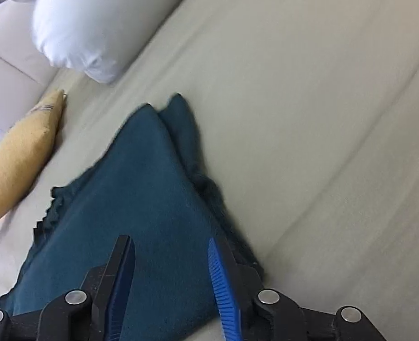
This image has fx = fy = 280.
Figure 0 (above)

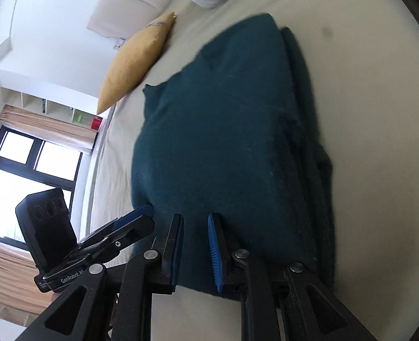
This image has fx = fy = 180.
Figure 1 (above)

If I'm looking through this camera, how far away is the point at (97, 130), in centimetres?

214.3

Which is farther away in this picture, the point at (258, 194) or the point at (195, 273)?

point at (195, 273)

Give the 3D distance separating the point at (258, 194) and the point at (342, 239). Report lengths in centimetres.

6.3

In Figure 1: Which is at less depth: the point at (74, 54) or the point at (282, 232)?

point at (282, 232)

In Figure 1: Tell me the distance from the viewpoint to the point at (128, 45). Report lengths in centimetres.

50.0

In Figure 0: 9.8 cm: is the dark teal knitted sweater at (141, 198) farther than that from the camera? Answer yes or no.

Yes

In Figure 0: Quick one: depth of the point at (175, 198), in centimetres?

19.1

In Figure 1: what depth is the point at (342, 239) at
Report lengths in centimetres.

7.9

